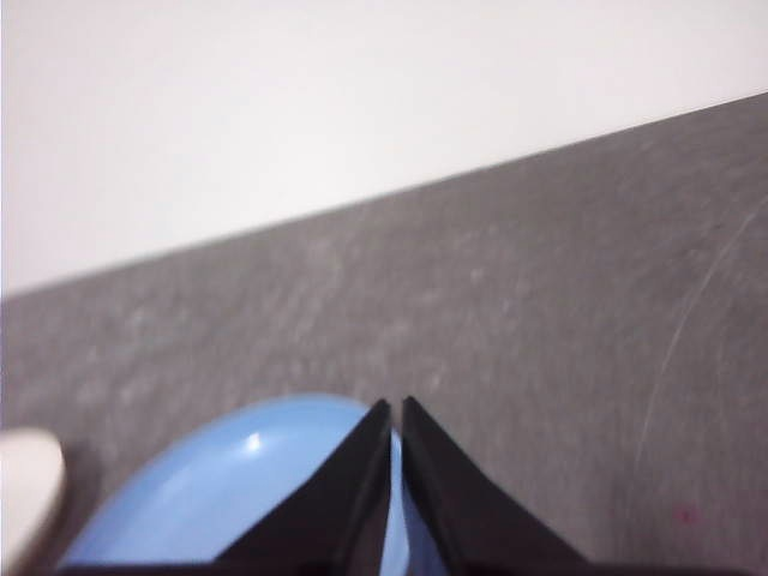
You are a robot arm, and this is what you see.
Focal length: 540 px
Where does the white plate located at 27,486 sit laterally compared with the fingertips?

Left by 26.4 centimetres

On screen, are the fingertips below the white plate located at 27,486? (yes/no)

No

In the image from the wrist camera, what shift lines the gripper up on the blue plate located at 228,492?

Left by 9.9 centimetres, down by 16.0 centimetres

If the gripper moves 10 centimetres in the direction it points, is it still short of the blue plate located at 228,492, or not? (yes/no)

Yes

